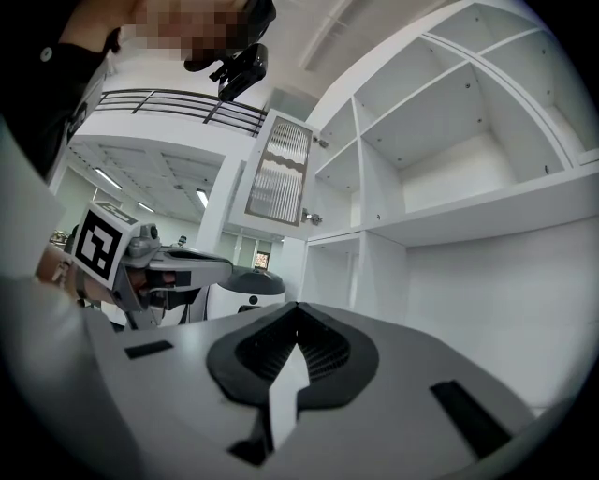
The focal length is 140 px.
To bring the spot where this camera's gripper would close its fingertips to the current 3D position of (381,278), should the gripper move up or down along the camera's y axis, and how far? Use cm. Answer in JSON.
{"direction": "down", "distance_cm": 5.6}

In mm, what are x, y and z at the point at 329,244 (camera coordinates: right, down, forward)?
(105, 28, 463)

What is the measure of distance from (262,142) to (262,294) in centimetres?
81.9

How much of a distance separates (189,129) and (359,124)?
2300 millimetres

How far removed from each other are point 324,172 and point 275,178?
22.4 centimetres

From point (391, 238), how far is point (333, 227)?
307mm

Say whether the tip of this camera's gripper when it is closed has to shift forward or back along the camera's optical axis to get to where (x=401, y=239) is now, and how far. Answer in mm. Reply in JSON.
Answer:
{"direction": "forward", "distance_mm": 236}

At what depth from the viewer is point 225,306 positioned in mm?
721

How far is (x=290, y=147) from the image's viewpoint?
0.604 metres

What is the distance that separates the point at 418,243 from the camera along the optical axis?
35.1 centimetres

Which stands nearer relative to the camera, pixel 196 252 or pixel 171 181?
pixel 196 252

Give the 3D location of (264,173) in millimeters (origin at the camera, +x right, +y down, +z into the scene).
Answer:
(-135, -248, 535)

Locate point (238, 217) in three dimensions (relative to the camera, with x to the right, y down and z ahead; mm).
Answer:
(-208, -62, 469)

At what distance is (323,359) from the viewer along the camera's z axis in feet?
0.236

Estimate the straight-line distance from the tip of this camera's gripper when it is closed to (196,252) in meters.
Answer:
0.174

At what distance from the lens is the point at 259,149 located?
539mm

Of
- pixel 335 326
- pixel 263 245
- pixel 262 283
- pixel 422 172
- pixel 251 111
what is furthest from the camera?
pixel 263 245

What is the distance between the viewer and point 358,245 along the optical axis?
0.409 meters

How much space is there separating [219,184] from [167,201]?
13.455 ft

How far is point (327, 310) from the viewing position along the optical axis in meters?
0.091

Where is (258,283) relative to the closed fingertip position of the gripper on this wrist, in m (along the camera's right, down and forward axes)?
(-0.236, 0.242, 0.727)

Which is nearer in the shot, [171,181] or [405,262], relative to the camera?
[405,262]

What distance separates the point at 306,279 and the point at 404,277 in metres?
0.343

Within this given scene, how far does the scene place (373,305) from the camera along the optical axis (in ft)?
0.983

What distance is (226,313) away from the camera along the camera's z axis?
714 millimetres

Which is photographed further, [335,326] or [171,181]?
[171,181]

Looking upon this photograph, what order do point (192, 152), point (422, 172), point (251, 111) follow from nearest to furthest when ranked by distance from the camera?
1. point (422, 172)
2. point (192, 152)
3. point (251, 111)
